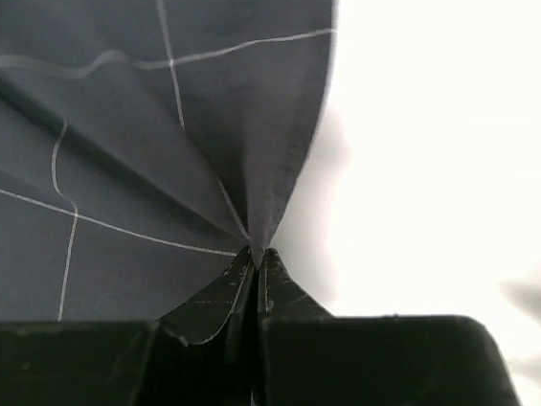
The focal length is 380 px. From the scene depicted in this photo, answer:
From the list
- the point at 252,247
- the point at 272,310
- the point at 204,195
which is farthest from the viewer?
the point at 204,195

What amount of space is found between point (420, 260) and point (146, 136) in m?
0.181

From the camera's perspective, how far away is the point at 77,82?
8.97 inches

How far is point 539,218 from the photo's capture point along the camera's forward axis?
212 millimetres

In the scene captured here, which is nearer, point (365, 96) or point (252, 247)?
point (252, 247)

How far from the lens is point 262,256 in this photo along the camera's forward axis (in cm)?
13.0

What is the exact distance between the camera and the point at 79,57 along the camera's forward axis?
0.750 ft

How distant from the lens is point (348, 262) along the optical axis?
243mm

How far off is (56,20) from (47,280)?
176mm

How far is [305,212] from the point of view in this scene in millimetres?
246

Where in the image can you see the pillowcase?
(107, 123)

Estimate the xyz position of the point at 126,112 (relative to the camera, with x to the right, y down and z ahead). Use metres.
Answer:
(-0.084, -0.053, 0.220)

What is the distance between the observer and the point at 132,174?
0.216 metres

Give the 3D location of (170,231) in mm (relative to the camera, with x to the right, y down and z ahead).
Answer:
(-58, 16, 216)

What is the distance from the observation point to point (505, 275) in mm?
220

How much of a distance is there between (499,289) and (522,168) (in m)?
0.073

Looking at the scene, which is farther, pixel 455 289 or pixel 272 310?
pixel 455 289
